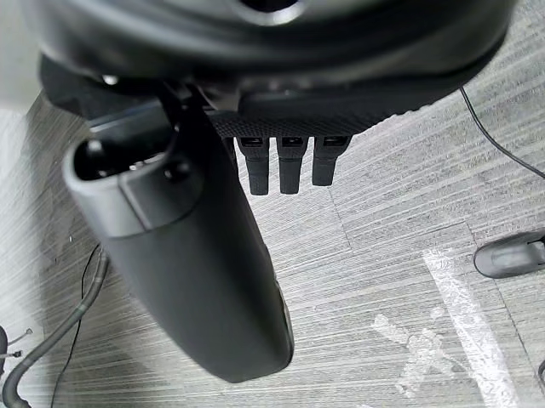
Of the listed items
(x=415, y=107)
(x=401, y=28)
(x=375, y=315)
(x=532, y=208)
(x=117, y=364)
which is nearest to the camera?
(x=401, y=28)

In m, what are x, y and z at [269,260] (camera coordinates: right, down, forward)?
(-0.002, 0.016, 0.077)

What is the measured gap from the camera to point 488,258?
47.7cm

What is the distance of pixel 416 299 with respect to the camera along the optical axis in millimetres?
554

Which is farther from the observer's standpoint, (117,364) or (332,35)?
(117,364)

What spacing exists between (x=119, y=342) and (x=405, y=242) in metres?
1.222

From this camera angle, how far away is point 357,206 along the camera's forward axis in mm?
628

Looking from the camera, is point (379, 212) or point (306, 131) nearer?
point (306, 131)

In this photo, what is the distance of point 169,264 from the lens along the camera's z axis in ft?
0.164

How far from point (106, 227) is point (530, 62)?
716 millimetres

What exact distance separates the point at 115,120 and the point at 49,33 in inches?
0.61

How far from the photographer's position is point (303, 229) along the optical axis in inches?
27.64

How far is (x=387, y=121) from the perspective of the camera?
0.596 metres

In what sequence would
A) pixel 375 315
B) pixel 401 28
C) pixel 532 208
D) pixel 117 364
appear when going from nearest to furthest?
pixel 401 28
pixel 532 208
pixel 375 315
pixel 117 364

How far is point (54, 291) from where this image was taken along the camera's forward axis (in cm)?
141.4

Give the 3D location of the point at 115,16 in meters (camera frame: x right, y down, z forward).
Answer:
(-0.024, -0.028, 0.038)

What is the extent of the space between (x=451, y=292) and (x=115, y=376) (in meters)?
1.342

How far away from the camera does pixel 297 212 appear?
28.10 inches

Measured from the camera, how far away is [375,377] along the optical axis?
0.590 metres

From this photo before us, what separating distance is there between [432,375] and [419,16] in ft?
2.276

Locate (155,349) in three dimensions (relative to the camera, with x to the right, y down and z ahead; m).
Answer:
(-0.464, 0.551, 0.992)

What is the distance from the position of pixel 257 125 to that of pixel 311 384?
78.0 cm

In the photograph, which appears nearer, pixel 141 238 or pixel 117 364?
pixel 141 238
